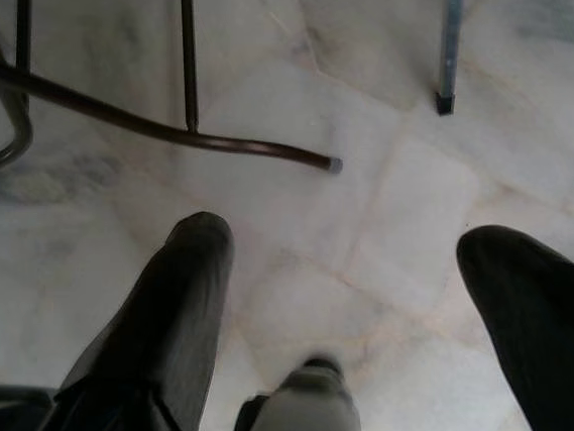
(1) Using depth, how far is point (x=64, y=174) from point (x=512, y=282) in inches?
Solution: The real-world distance between point (x=64, y=174) and point (x=512, y=282) is approximately 31.1 in.
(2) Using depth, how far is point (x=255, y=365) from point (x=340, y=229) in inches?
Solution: The real-world distance between point (x=255, y=365) and point (x=340, y=229) is approximately 9.7 in.
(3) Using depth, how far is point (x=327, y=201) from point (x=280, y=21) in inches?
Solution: The real-world distance between point (x=327, y=201) and point (x=280, y=21) is approximately 12.6 in.
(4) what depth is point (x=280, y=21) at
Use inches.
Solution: The z-distance from the camera to point (x=280, y=21) is 27.1 in.
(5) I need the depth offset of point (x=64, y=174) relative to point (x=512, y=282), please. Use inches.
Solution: Compared with point (x=512, y=282), point (x=64, y=174) is farther from the lens by 25.5 in.
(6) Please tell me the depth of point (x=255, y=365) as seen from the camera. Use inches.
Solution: The range from the camera to point (x=255, y=365) is 24.4 in.
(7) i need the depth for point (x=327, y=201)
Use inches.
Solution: As far as I can tell, point (x=327, y=201) is 25.0 in from the camera.
